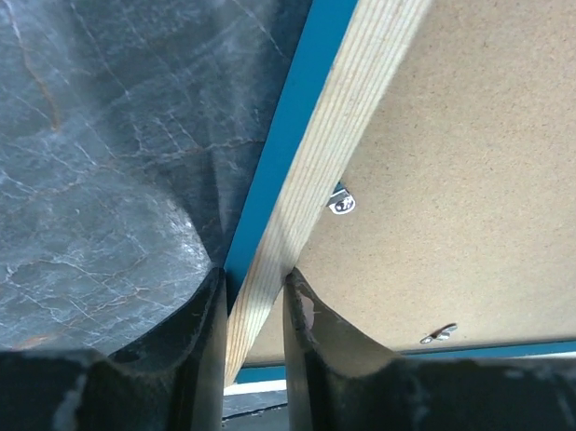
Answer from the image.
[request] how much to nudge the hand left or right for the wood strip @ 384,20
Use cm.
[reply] 2.9 cm to the right.
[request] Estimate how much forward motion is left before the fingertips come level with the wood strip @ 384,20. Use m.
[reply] Around 0.009 m.
